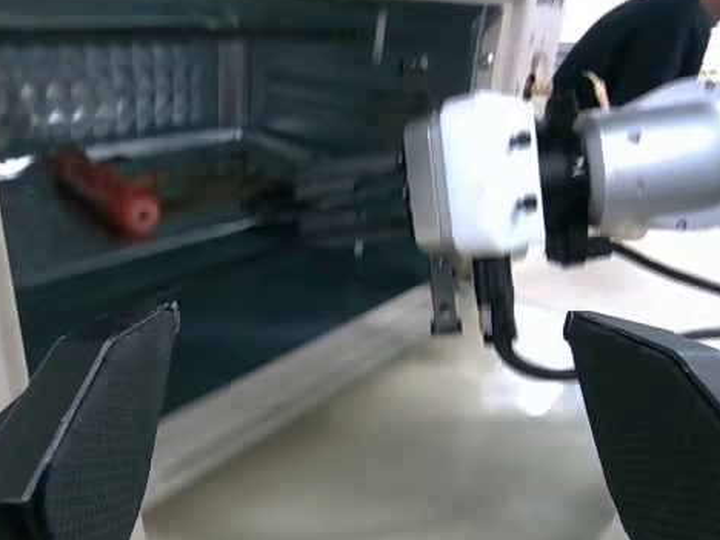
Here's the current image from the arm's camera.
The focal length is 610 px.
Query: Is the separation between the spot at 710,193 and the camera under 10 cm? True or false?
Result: false
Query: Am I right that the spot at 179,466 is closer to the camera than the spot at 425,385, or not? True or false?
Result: true
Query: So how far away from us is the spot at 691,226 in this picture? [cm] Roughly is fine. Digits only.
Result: 24
